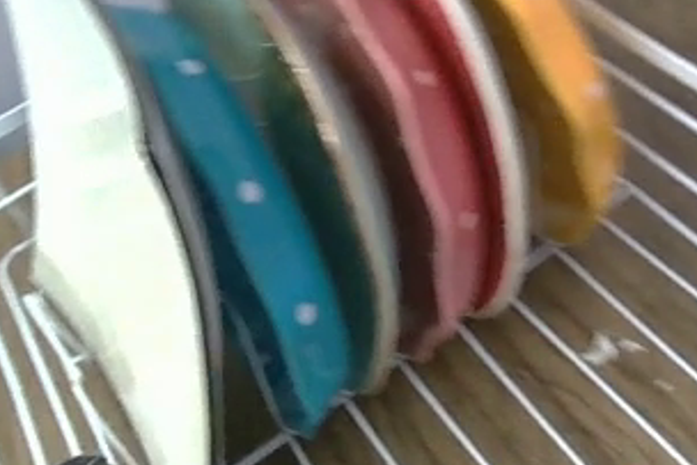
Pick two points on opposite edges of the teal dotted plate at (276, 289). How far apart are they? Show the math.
Physical size ≈ 15.8 cm
Edge pixels: (167, 15), (325, 416)
Size in the image = √((325 - 167)² + (416 - 15)²) = 431 px
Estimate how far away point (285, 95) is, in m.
0.35
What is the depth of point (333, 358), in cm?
31.8
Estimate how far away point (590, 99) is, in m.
0.33
